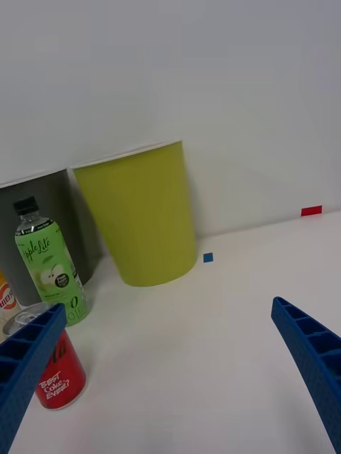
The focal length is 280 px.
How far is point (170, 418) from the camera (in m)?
0.26
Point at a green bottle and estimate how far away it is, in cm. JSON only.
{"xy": [42, 248], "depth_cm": 39.5}
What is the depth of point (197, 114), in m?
0.55
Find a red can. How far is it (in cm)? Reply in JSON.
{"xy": [63, 377], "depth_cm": 28.5}
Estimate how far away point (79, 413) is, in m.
0.29
